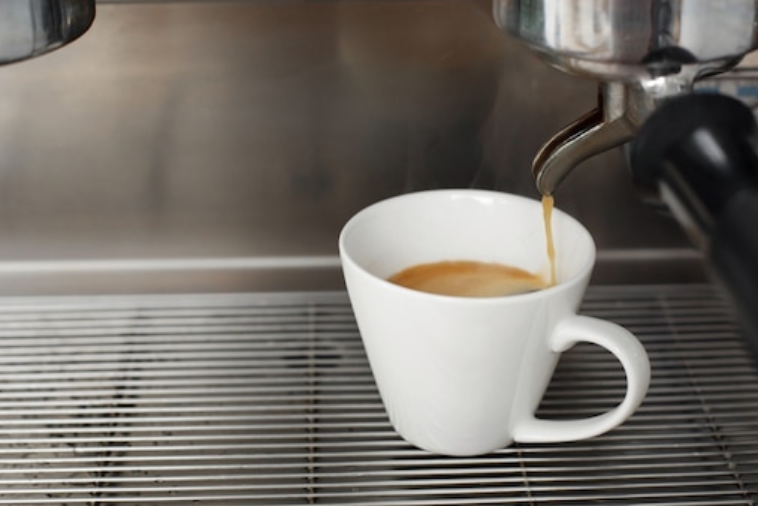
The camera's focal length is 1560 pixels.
Input: Distance from camera: which is greater, the chrome cylinder at 640,15 or pixel 254,59? Tell me briefly.
Output: That's pixel 254,59.
Input: How far apart are the chrome cylinder at 640,15 and the white ceramic cup at 476,337 in real space, point to point (inches)? No need to be exact. Tell me briefly.
Output: Around 4 inches.
Input: I'm trying to tell which is farther from the camera, pixel 367,104 or the cup rim. Tell me briefly.
Output: Pixel 367,104.
Input: which one is more distant pixel 395,84 or the cup handle at 631,372
Tell me briefly.
Output: Pixel 395,84 is more distant.
Input: Estimate how far from the lens the white ceramic cup is. I need it in inches. No need to be exact. Tell me briefly.
Output: Looks like 17 inches.
Input: What's the depth of pixel 582,372 in this frame (inches)? No need to be exact. Tell me briefly.
Output: About 21 inches from the camera.
Input: How far is the cup handle at 631,372 to the cup rim at 470,300 (inches)? No need to be exact. Tell me briefly.
Output: Around 2 inches.
